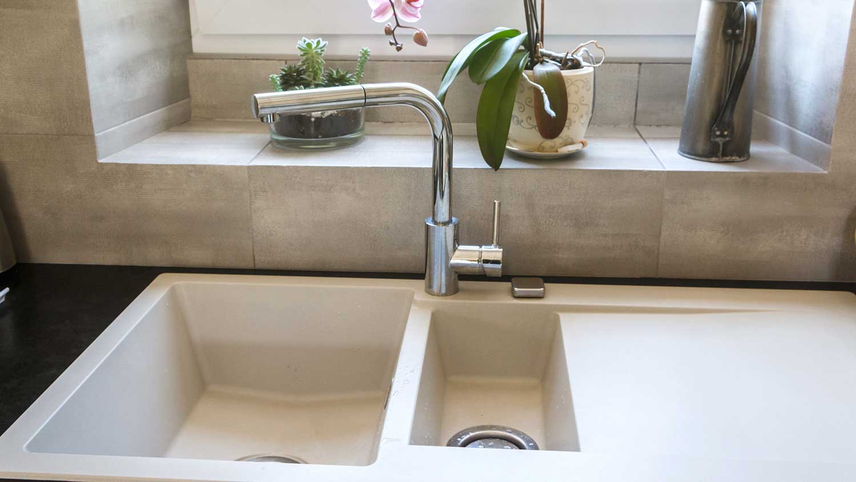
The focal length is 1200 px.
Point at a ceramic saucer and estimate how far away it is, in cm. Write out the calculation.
Location: (549, 155)
Opposite edges: (506, 148), (587, 145)
Apparent size = √((587 - 506)² + (148 - 145)²) = 81 px
Actual size ≈ 11.6 cm
Depth = focal length × actual size / apparent size = 1200 × 11.6 / 81 = 171.9 cm
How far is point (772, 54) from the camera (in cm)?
181.3
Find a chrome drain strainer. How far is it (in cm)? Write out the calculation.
Location: (492, 438)
Opposite edges: (449, 438), (537, 444)
Apparent size = √((537 - 449)² + (444 - 438)²) = 88 px
Actual size ≈ 11.5 cm
Depth = focal length × actual size / apparent size = 1200 × 11.5 / 88 = 156.8 cm
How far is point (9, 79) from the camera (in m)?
1.690
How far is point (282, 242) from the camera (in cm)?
172.7
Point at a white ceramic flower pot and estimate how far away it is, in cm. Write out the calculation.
Location: (575, 113)
Opposite edges: (508, 145), (593, 85)
Apparent size = √((593 - 508)² + (145 - 85)²) = 104 px
Actual size ≈ 14.7 cm
Depth = focal length × actual size / apparent size = 1200 × 14.7 / 104 = 169.6 cm
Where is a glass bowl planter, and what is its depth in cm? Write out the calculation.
Location: (319, 129)
Opposite edges: (270, 135), (364, 125)
Apparent size = √((364 - 270)² + (135 - 125)²) = 95 px
Actual size ≈ 14.0 cm
Depth = focal length × actual size / apparent size = 1200 × 14.0 / 95 = 176.8 cm
